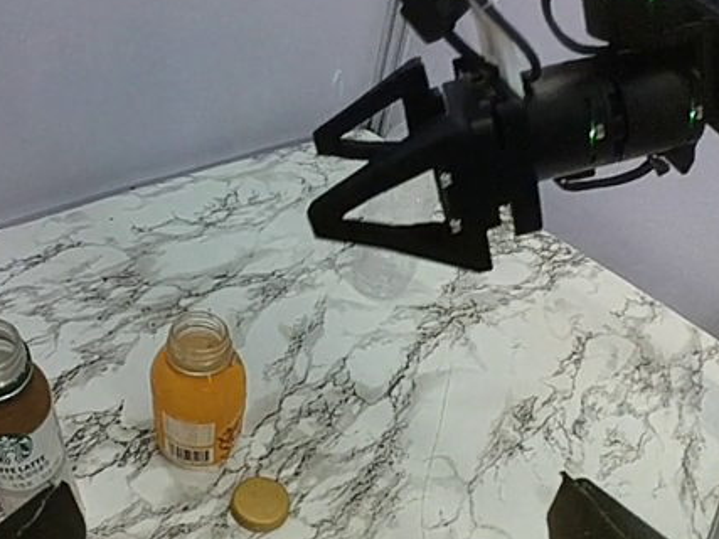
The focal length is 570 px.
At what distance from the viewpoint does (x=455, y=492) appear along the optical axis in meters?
0.410

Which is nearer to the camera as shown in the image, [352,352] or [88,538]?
[88,538]

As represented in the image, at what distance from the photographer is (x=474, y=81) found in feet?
0.803

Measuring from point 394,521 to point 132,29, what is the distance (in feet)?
1.810

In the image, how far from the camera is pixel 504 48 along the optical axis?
0.233 meters

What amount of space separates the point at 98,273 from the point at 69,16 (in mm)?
270

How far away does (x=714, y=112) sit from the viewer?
0.790 ft

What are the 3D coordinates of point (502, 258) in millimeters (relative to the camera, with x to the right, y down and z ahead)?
(178, -12, 695)

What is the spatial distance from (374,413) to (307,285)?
0.548ft

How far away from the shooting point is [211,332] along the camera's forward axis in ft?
1.124

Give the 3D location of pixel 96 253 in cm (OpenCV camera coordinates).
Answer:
(-26.8, -1.4, 53.9)

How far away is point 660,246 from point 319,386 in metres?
0.539

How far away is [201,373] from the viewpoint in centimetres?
32.7

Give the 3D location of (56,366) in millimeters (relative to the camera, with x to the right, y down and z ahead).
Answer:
(-246, 83, 416)

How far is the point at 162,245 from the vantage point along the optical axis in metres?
0.572

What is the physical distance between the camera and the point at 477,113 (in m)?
0.235

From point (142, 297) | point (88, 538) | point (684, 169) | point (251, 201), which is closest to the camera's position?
point (684, 169)

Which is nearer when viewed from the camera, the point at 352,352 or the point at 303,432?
the point at 303,432

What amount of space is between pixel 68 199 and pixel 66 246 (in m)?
0.107

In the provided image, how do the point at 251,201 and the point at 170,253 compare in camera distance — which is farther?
the point at 251,201

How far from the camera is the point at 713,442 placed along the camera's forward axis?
19.49 inches

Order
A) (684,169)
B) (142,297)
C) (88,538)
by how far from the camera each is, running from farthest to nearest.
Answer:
1. (142,297)
2. (88,538)
3. (684,169)

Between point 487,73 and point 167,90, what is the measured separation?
1.661ft
